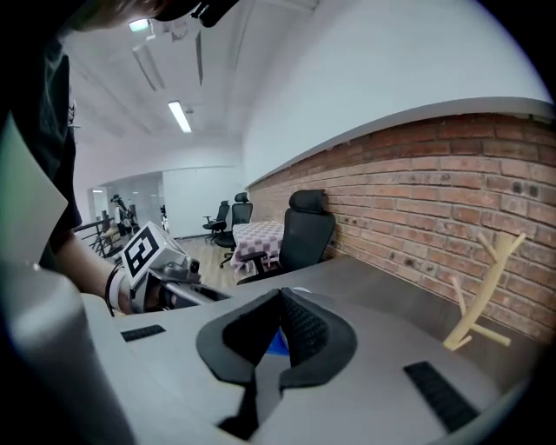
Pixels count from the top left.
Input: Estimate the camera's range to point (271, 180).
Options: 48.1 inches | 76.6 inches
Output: 76.6 inches
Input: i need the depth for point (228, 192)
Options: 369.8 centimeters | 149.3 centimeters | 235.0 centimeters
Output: 369.8 centimeters
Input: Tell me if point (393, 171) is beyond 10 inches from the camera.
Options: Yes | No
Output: Yes
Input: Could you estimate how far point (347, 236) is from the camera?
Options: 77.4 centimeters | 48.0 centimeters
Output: 77.4 centimeters
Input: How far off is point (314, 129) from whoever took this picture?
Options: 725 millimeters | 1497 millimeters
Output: 725 millimeters
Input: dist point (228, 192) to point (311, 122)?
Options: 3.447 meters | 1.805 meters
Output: 3.447 meters
